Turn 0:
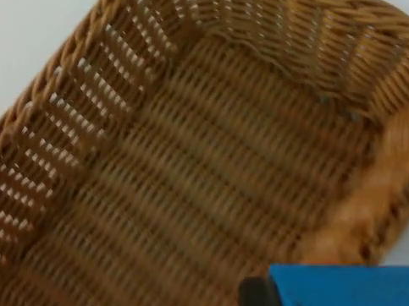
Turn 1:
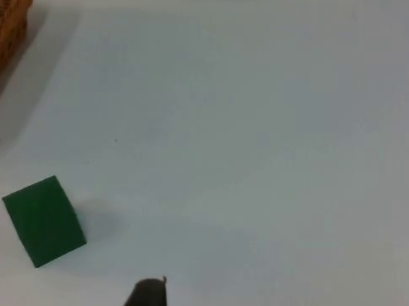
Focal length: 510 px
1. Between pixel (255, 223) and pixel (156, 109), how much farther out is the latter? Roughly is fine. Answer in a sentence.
The depth gap between pixel (255, 223) and the farther pixel (156, 109) is 4 inches.
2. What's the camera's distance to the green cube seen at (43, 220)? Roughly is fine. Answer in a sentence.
The green cube seen at (43, 220) appears at a camera distance of 17 inches.
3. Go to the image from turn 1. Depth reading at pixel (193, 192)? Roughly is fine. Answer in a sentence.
From where the picture was taken, pixel (193, 192) is about 20 inches away.
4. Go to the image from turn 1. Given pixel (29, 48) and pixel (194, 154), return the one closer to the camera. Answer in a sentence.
Of pixel (194, 154) and pixel (29, 48), the one nearer the lens is pixel (194, 154).
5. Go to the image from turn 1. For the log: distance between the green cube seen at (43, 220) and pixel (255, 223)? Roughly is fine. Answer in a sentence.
The straight-line distance between the green cube seen at (43, 220) and pixel (255, 223) is 7 inches.
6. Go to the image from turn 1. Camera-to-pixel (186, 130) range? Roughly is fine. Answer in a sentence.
The photo places pixel (186, 130) at a depth of 22 inches.
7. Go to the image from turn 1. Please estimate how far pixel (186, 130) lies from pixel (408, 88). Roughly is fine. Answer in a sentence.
A straight line from pixel (186, 130) to pixel (408, 88) would be 10 inches long.
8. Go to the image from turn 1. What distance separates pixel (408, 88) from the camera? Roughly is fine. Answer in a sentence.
The camera is separated from pixel (408, 88) by 23 inches.
